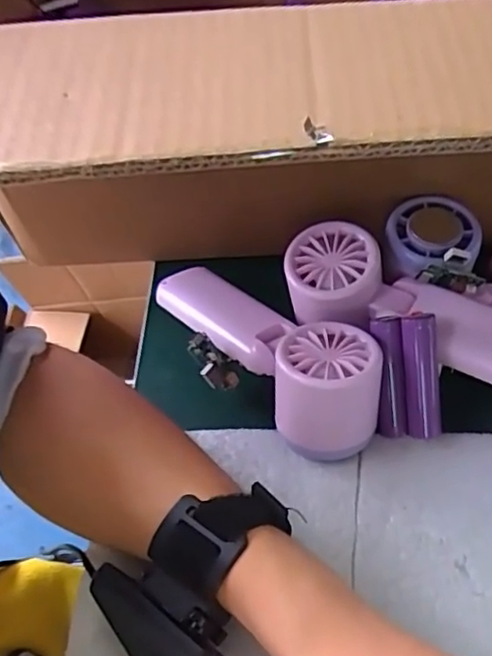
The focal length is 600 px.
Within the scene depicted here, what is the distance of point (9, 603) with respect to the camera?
0.421 metres

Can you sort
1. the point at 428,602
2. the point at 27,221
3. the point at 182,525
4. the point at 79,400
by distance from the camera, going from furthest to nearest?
the point at 27,221, the point at 79,400, the point at 428,602, the point at 182,525

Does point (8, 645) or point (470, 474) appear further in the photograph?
point (8, 645)

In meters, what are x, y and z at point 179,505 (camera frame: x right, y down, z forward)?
(-0.027, 0.074, 0.246)

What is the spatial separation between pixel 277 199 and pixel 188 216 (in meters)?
0.056

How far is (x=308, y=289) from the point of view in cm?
34.4

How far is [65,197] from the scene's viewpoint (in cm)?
37.6

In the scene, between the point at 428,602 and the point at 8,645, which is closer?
the point at 428,602

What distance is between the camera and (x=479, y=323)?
32.5cm

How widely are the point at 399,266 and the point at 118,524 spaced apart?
0.693 feet

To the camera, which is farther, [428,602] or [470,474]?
[470,474]

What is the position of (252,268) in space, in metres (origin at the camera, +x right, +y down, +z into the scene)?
(0.007, -0.039, 0.439)

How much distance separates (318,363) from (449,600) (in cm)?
13.5

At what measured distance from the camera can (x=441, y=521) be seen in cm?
29.1

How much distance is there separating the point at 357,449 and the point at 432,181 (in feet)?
0.529

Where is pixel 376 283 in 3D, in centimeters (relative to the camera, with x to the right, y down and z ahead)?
(7.5, -2.4, 34.4)

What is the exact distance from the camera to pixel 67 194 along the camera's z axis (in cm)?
37.2

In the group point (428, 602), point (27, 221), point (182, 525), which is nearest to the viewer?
point (182, 525)

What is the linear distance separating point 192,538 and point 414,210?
0.236 m

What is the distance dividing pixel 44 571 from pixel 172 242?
25.9 centimetres

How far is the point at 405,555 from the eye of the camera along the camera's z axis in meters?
0.285

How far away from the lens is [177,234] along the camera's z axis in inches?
15.83

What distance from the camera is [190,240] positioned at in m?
0.408
